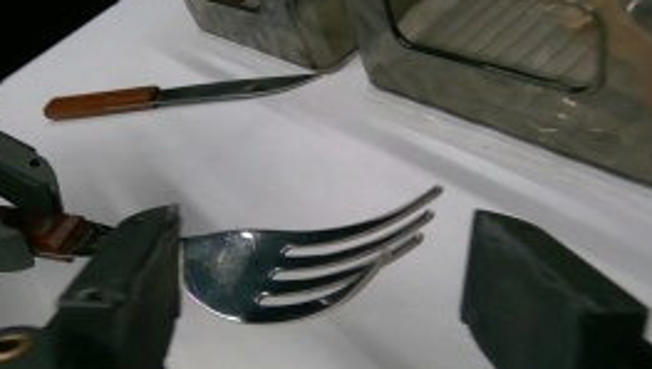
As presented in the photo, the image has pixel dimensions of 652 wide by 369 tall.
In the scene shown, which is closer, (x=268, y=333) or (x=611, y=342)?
(x=611, y=342)

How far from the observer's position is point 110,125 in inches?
13.02

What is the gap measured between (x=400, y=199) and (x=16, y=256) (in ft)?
0.434

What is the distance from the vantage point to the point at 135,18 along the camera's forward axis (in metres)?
0.447

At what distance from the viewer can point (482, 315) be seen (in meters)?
0.096

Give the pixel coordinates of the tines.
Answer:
(328, 263)

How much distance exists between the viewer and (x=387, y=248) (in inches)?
7.60

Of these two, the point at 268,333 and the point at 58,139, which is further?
the point at 58,139

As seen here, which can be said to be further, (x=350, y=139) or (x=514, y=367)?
(x=350, y=139)

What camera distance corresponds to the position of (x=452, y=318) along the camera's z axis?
6.58 inches

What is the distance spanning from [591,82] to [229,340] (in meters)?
0.141

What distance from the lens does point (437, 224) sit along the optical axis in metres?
0.194

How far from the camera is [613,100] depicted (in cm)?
16.4

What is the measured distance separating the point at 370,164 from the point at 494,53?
6.4 cm

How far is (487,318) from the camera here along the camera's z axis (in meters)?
0.094

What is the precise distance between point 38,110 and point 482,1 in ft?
1.113

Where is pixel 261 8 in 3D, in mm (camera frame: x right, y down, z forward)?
(-35, -93, 286)

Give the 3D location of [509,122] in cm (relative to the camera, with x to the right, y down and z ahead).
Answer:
(6.5, -2.2, 20.3)
